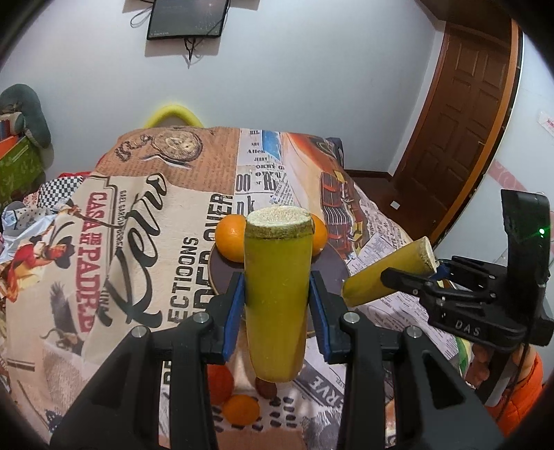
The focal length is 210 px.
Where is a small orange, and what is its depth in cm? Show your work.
Position in the image: (229, 230)
Edge pixels: (228, 259), (231, 214)
Apparent size = sqrt((231 - 228)^2 + (259 - 214)^2) = 45 px
True size ≈ 5.6 cm
Distance from the camera = focal length * true size / apparent size = 210 * 5.6 / 45 = 26.1 cm
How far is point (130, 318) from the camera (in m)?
0.183
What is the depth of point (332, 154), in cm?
59.2
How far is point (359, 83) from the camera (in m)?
1.264
